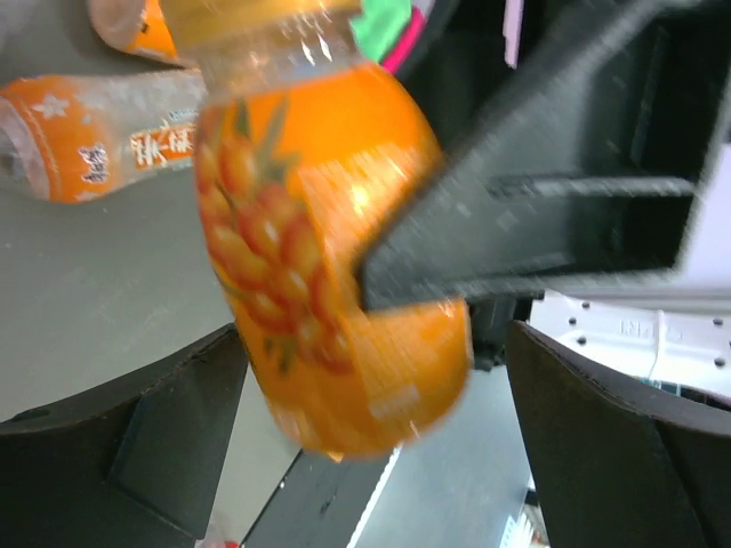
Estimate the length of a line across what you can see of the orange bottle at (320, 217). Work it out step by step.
Physical size ≈ 4.3 cm
Opposite edges: (205, 239), (401, 203)
Size in pixels = sqrt((401 - 205)^2 + (239 - 203)^2) = 199 px
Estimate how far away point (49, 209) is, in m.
0.257
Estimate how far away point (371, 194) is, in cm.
8.6
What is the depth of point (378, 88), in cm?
9.1
